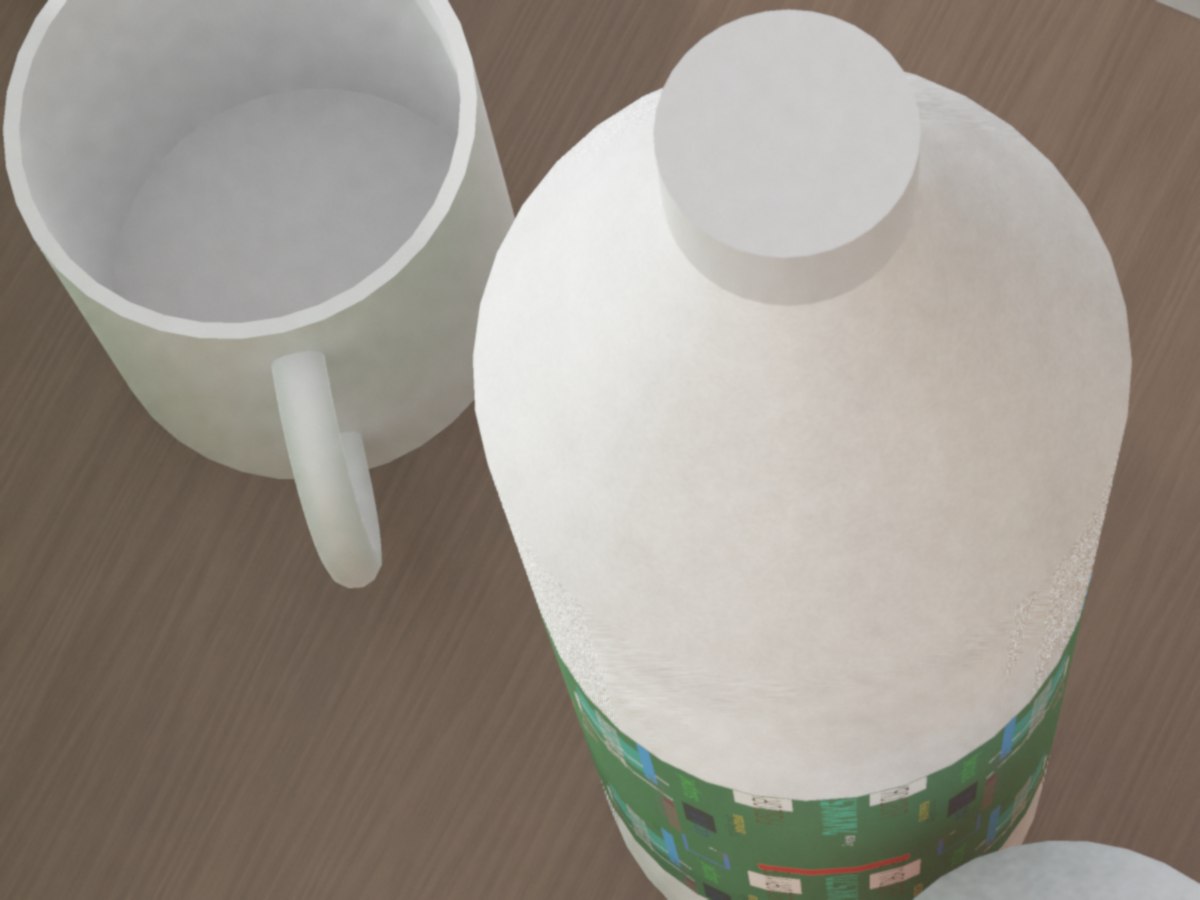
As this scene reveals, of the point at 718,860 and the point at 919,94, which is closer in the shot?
the point at 919,94

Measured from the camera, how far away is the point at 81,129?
0.681 m

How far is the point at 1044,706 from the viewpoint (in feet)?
1.795

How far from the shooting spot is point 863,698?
462mm

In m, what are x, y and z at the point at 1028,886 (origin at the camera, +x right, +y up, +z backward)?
(0.065, -0.066, -0.522)

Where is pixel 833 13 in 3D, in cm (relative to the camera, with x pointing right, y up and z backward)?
(4.9, 9.2, -73.0)

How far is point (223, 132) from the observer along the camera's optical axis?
72.8 centimetres

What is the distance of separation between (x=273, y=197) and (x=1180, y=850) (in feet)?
0.752

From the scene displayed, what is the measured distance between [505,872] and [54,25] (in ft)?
0.610

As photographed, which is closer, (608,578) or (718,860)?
(608,578)

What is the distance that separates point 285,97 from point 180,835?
158 mm

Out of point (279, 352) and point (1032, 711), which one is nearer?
point (1032, 711)

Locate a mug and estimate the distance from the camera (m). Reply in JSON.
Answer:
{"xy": [269, 221], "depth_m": 0.721}

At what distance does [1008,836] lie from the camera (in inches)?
24.90

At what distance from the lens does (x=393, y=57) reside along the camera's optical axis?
2.297 feet

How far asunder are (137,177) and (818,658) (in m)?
0.313

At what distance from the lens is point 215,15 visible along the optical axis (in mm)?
689

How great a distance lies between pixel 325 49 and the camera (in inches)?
27.93
